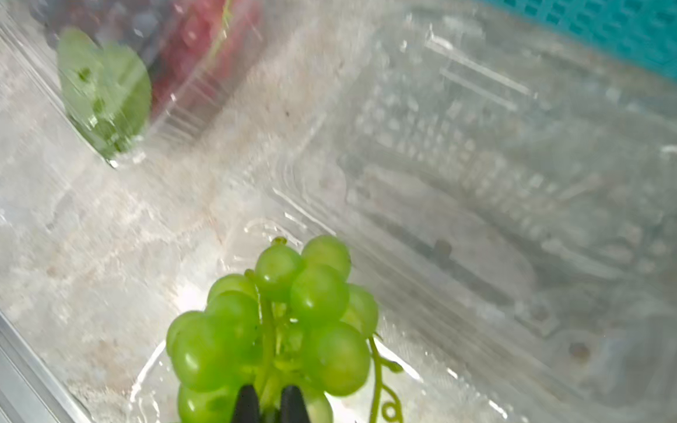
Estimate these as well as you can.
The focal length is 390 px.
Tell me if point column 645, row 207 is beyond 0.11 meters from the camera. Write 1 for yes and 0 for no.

1

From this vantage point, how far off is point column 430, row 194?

It's roughly 0.237 meters from the lens.

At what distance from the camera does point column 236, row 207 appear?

0.258 meters or so.

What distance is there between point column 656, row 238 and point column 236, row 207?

approx 0.229 meters

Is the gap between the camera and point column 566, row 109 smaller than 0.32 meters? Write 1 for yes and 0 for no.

1

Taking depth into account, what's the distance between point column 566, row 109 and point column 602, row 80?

roughly 0.022 meters

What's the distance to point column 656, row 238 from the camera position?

Around 0.216 meters.

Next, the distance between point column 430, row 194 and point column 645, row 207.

That's roughly 0.102 meters.

